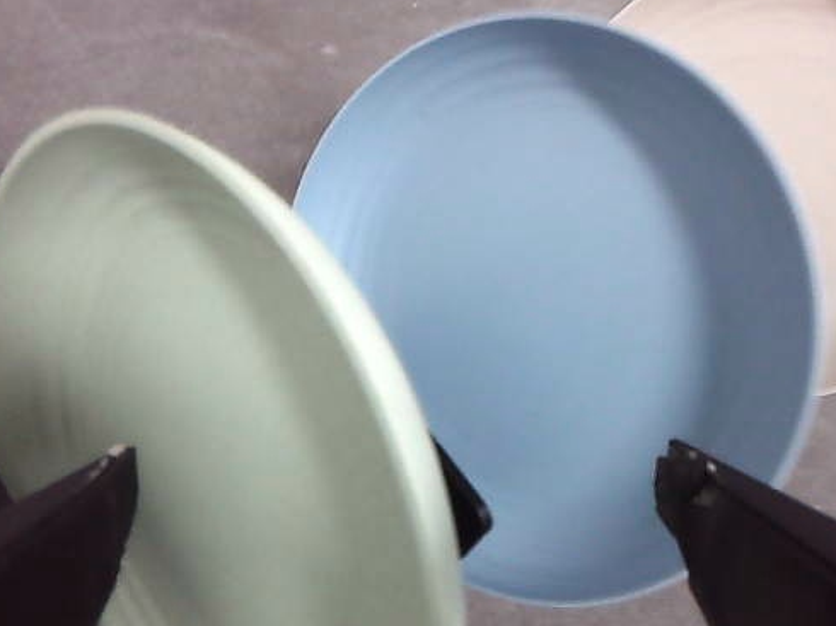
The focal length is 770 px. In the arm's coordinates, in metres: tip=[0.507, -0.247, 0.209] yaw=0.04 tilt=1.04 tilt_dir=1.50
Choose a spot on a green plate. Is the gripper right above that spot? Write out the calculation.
Green plate: at (186, 417)
Spot straight below the gripper: (372, 541)
Offset right in the image ≈ -0.046 m
Offset up in the image ≈ 0.049 m
Image right, in the arm's axes = (cos(yaw), sin(yaw)) = (cos(0.04), sin(0.04)) = (0.999, 0.040)
Image up, in the arm's axes = (-sin(yaw), cos(yaw)) = (-0.040, 0.999)
Move = offset right × image right + offset up × image up = -0.046 × (0.999, 0.040) + 0.049 × (-0.040, 0.999) = (-0.048, 0.047) m
Goal = tip + move = (0.507, -0.247) + (-0.048, 0.047) = (0.459, -0.200) m
Distance to move = √((-0.048)² + 0.047²) = 0.067 m
Lined up (within 0.02 m)? 0.067 ≥ 0.02, so no
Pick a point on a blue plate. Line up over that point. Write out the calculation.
Blue plate: at (594, 295)
Spot straight below the gripper: (372, 541)
Offset right in the image ≈ 0.081 m
Offset up in the image ≈ 0.110 m
Image right, in the arm's axes = (cos(yaw), sin(yaw)) = (cos(0.04), sin(0.04)) = (0.999, 0.040)
Image up, in the arm's axes = (-sin(yaw), cos(yaw)) = (-0.040, 0.999)
Move = offset right × image right + offset up × image up = 0.081 × (0.999, 0.040) + 0.110 × (-0.040, 0.999) = (0.077, 0.113) m
Goal = tip + move = (0.507, -0.247) + (0.077, 0.113) = (0.584, -0.134) m
Distance to move = √(0.077² + 0.113²) = 0.137 m
Lined up before moving (within 0.02 m)? 0.137 ≥ 0.02, so no
